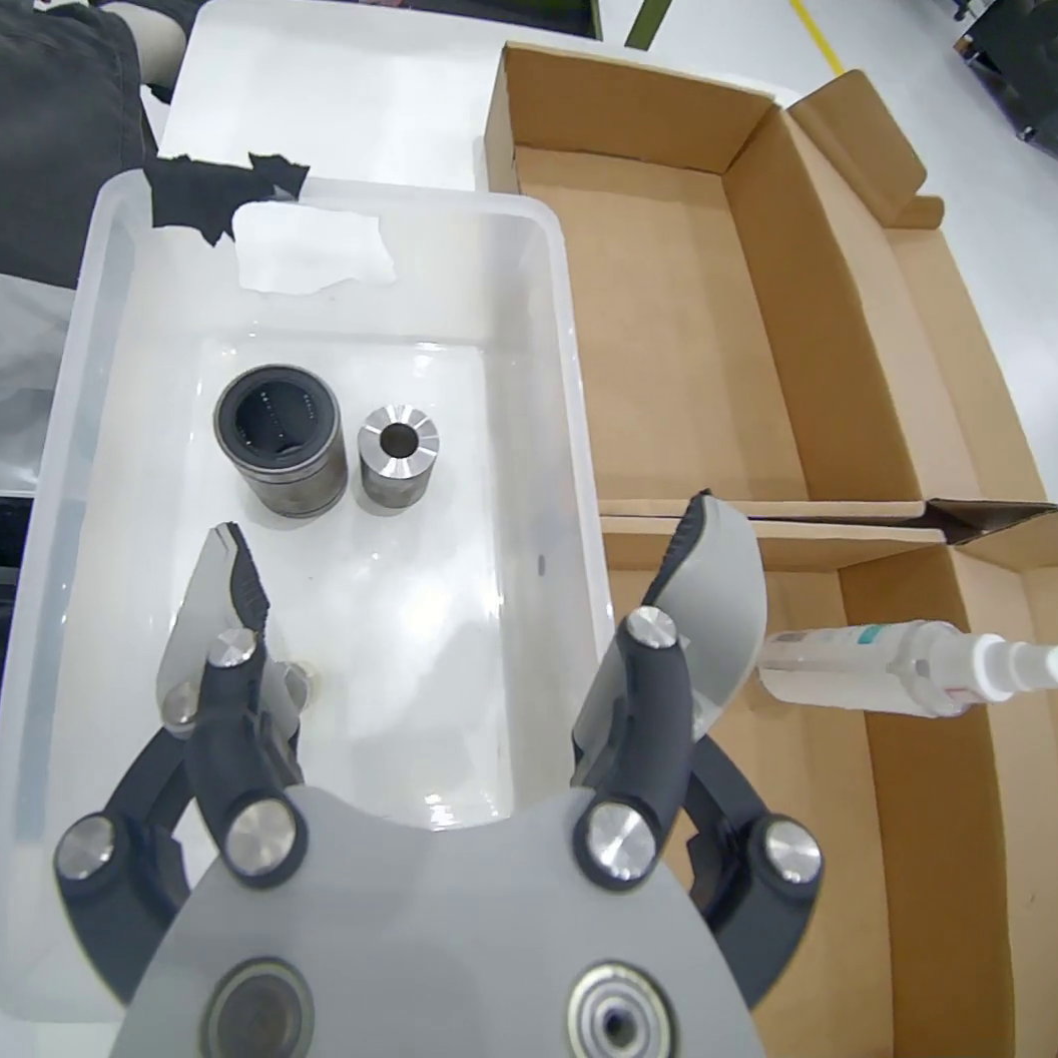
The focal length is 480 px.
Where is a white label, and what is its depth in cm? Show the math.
Location: (309, 250)
Opposite edges: (235, 248), (387, 248)
Apparent size = 387 − 235 = 152 px
Real size ≈ 7.3 cm
Depth = focal length × real size / apparent size = 480 × 7.3 / 152 = 23.1 cm
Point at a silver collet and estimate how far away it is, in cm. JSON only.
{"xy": [397, 457], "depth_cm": 24.4}
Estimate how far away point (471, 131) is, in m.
0.37
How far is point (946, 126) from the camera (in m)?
1.87
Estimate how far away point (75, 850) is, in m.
0.07
